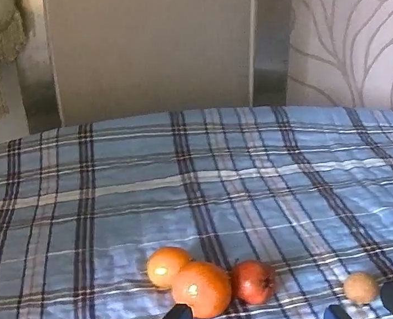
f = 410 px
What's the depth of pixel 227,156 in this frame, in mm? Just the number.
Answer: 454
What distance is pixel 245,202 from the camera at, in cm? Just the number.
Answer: 38.3
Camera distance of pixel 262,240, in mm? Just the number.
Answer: 333
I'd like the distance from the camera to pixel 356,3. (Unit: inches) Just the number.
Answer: 24.3
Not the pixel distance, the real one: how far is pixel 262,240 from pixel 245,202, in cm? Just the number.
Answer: 5.7
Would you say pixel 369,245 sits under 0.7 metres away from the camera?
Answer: yes
